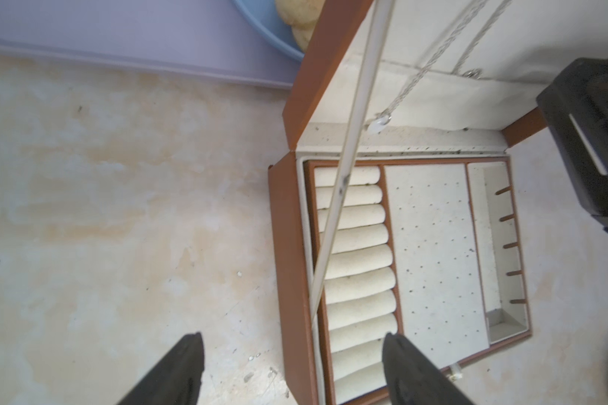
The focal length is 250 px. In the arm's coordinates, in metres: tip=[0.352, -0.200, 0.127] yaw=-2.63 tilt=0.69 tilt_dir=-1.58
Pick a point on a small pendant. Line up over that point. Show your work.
Small pendant: at (380, 122)
Where the gripper would land: (232, 283)
Gap right in the image ≈ 0.085 m
Gap up in the image ≈ 0.106 m
Image right, in the arm's axes = (cos(yaw), sin(yaw)) = (cos(-2.63), sin(-2.63)) = (-0.872, -0.490)
Image up, in the arm's axes = (-sin(yaw), cos(yaw)) = (0.490, -0.872)
Move = gap right × image right + gap up × image up = 0.085 × (-0.872, -0.490) + 0.106 × (0.490, -0.872) = (-0.022, -0.134) m
Goal = tip + move = (0.352, -0.200) + (-0.022, -0.134) = (0.330, -0.334) m
Length of the move = √((-0.022)² + (-0.134)²) = 0.136 m
Already lined up (within 0.02 m)? 0.136 ≥ 0.02, so no
